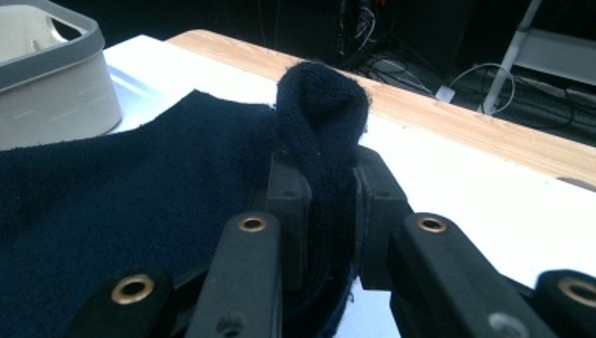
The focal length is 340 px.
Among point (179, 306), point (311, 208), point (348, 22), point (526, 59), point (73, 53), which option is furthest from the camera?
point (348, 22)

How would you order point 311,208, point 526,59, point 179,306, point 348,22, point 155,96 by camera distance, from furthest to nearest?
point 348,22 → point 526,59 → point 155,96 → point 311,208 → point 179,306

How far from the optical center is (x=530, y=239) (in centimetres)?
23.0

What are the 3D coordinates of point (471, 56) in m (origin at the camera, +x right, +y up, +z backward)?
(0.762, 0.496, -1.472)

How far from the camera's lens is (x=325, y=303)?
8.5cm

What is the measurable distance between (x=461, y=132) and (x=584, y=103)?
5.677 ft

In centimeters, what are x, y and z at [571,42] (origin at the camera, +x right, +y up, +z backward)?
(99.9, 46.2, -121.9)

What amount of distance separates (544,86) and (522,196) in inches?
67.54

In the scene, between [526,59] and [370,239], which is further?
[526,59]

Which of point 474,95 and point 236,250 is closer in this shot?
point 236,250

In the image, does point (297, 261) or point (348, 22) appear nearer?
point (297, 261)

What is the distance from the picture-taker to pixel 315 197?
3.28 inches

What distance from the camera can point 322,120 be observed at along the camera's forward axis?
0.327ft

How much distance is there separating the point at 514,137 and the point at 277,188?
33.8 cm

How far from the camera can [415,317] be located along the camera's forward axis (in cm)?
6.6

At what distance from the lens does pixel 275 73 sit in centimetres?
42.1

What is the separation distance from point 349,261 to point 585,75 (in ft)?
5.353

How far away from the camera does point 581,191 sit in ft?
0.862

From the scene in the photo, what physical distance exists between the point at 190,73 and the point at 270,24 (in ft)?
3.675

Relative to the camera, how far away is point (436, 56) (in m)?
1.543

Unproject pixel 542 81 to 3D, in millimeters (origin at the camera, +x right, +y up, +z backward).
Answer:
(1141, 410, -1561)

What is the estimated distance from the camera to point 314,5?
1370 mm

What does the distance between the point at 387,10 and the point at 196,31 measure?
1451mm
